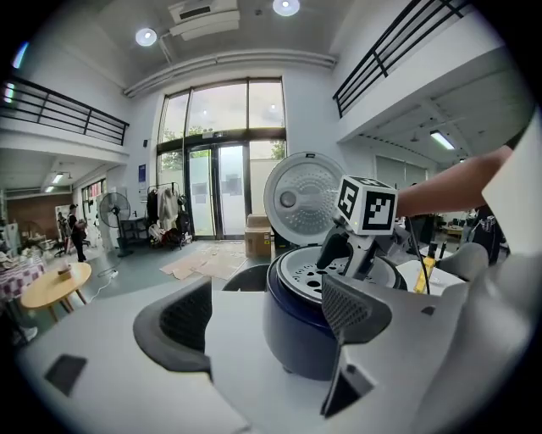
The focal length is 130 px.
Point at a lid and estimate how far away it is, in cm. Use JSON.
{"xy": [301, 186], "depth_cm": 37.1}
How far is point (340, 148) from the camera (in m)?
3.22
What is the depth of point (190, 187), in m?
3.51
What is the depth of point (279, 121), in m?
3.36
